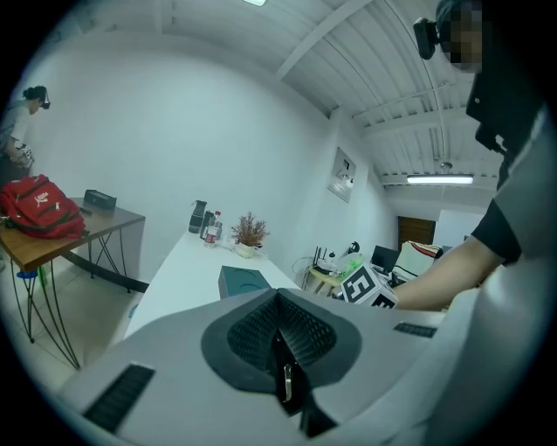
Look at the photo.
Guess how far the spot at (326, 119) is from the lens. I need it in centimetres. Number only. 187
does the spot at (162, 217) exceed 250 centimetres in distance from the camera no
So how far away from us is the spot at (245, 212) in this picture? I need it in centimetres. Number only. 145
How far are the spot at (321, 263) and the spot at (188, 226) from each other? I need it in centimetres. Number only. 148
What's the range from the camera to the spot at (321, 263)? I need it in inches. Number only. 56
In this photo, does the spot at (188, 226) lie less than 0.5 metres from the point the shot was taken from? no
